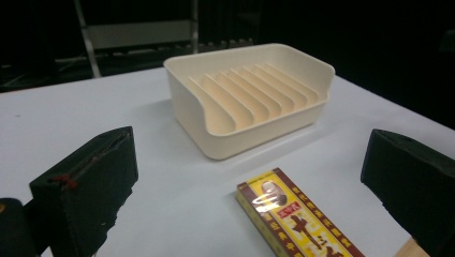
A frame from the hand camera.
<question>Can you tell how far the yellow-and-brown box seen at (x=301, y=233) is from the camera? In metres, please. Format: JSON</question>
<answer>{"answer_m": 0.21}</answer>
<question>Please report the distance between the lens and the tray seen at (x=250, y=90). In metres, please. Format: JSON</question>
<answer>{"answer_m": 0.35}</answer>
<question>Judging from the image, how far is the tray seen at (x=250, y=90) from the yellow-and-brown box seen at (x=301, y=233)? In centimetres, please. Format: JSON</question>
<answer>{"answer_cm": 21}</answer>
